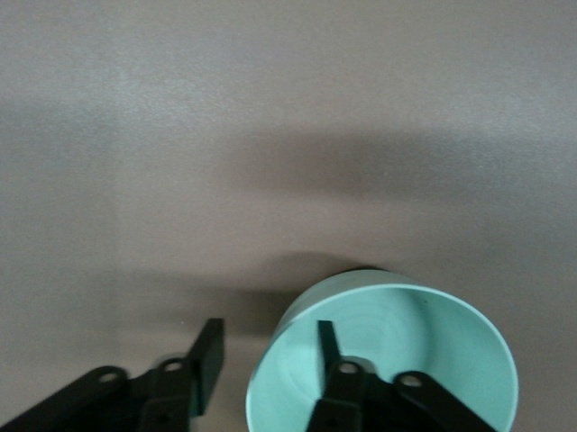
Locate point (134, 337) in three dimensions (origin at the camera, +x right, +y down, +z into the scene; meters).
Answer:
(-0.087, 0.066, 0.192)

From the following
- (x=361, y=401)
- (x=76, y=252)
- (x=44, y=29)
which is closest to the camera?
(x=361, y=401)

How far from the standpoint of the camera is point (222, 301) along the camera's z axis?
18.8cm

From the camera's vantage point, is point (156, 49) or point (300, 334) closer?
point (156, 49)

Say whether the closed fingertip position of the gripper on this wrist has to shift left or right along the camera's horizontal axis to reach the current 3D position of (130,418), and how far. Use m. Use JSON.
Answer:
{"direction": "left", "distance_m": 0.038}

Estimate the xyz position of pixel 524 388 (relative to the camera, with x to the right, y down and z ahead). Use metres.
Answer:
(0.137, 0.099, 0.204)

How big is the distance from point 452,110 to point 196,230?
13.8 centimetres

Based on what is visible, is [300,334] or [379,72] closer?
[379,72]

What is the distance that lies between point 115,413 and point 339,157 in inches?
5.28

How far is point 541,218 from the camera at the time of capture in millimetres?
178

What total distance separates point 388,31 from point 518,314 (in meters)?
0.17

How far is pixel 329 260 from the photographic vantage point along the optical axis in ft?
0.60

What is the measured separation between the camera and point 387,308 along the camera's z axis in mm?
188

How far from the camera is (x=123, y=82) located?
160mm

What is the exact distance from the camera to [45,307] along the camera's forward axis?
0.19 m

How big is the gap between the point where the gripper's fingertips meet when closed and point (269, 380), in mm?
25

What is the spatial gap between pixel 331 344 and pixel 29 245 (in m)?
0.16

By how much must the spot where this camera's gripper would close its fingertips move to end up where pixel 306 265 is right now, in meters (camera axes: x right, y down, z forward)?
(0.018, -0.039, 0.019)

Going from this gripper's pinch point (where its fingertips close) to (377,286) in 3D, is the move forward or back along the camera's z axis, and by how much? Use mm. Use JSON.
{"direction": "back", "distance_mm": 18}

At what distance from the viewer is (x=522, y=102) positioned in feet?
0.54

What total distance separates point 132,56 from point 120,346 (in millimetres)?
151

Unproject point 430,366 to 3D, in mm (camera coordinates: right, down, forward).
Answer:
(78, 82, 194)

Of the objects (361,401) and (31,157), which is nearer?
(361,401)

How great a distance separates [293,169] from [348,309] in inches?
3.17

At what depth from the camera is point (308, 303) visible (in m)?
0.15

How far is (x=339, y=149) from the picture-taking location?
16.9 centimetres

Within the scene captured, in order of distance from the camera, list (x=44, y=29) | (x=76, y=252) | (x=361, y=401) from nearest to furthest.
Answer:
(x=361, y=401) → (x=44, y=29) → (x=76, y=252)
